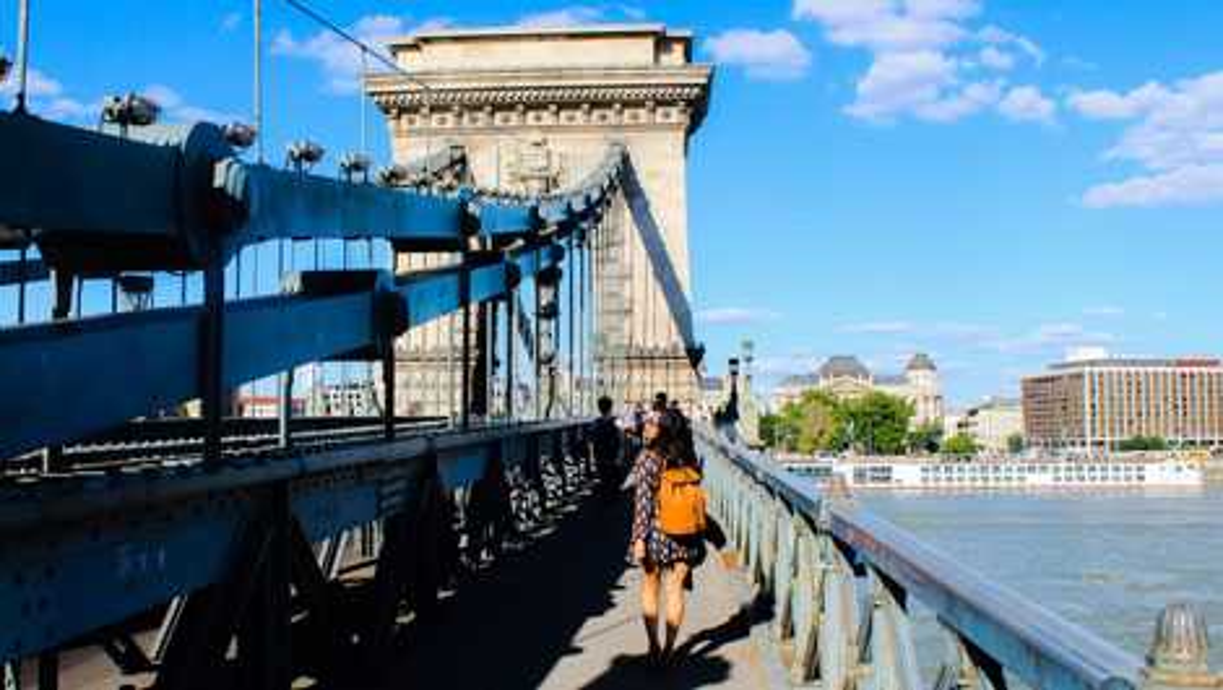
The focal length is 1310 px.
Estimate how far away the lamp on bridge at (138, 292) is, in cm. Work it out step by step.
Opposite edges: (117, 284), (155, 284)
Actual span ≈ 18.1 cm
Span in the image = 155 − 117 = 38 px
Depth = focal length × actual span / span in the image = 1310 × 18.1 / 38 = 624.0 cm
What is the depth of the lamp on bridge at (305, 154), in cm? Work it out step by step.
Opposite edges: (285, 153), (325, 153)
Actual span ≈ 19.4 cm
Span in the image = 325 − 285 = 40 px
Depth = focal length × actual span / span in the image = 1310 × 19.4 / 40 = 635.3 cm
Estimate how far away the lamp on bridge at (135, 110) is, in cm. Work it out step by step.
Opposite edges: (101, 113), (162, 109)
Actual span ≈ 19.5 cm
Span in the image = √((162 − 101)² + (113 − 109)²) = 61 px
Depth = focal length × actual span / span in the image = 1310 × 19.5 / 61 = 418.8 cm
